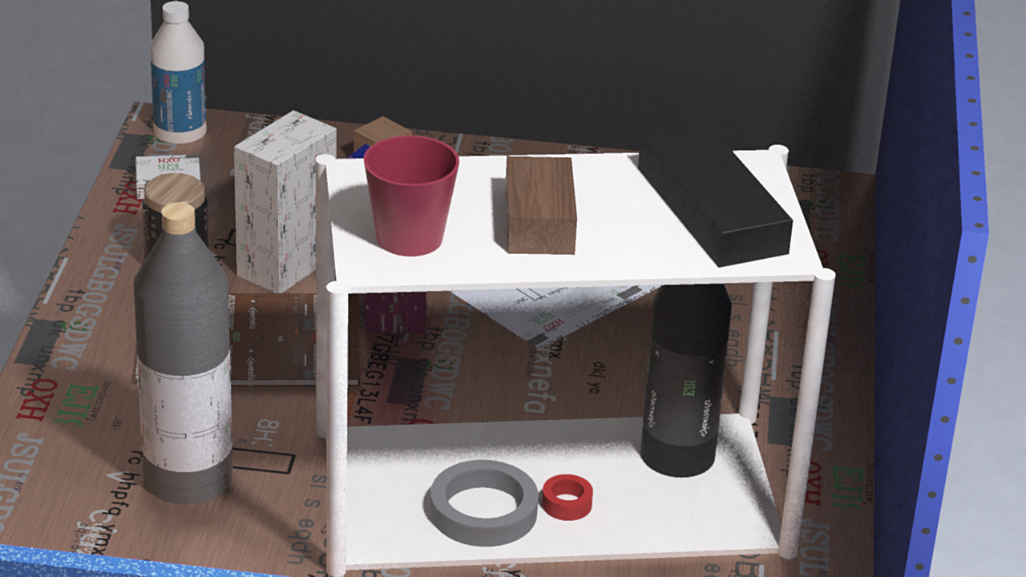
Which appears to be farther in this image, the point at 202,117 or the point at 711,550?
the point at 202,117

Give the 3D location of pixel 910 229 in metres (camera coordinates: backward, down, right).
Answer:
(-2.428, -0.056, 0.378)

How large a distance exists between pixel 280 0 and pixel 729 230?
1.08 meters

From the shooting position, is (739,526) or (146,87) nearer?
(739,526)

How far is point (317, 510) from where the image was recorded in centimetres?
248.7

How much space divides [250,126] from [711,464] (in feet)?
2.71

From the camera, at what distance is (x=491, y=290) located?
2814 millimetres

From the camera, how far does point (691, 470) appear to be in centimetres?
254.0

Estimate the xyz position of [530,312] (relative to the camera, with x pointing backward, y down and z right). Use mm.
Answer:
(-2781, 27, 19)

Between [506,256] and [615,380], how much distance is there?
0.44 meters

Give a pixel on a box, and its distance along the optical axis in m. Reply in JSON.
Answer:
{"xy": [279, 200], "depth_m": 2.722}

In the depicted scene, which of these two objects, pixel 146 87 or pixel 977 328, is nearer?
pixel 977 328

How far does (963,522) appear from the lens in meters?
3.80

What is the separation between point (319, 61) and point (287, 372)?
2.217ft

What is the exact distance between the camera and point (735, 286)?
9.320 ft

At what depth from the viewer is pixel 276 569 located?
7.916 ft

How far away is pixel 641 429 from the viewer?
2606 mm

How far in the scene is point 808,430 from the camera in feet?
7.77
